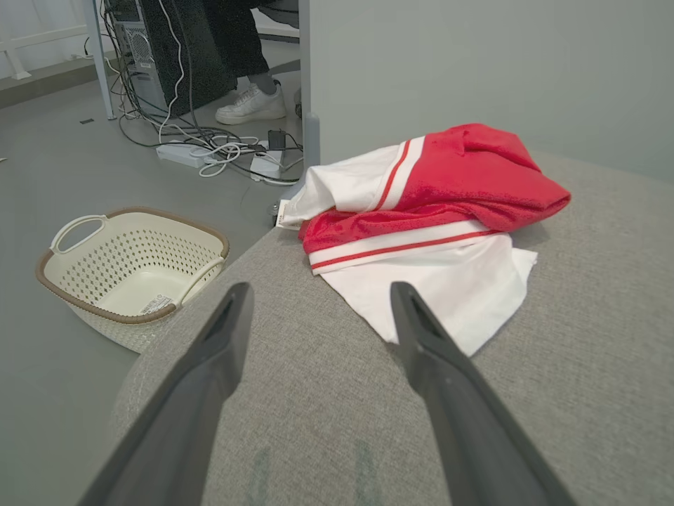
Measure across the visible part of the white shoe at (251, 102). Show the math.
True size ~ 26.6 cm
Edge pixels: (219, 107), (283, 98)
Size in the image = sqrt((283 - 219)**2 + (107 - 98)**2) = 65 px
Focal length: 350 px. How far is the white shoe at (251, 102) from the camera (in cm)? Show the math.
Distance = focal length * true size / size in the image = 350 * 26.6 / 65 = 143.2 cm
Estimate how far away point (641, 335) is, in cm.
19.1
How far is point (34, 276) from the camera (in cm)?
75.9
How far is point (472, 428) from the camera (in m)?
0.061
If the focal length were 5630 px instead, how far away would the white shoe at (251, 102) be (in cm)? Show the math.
Distance = focal length * true size / size in the image = 5630 * 26.6 / 65 = 2304.0 cm
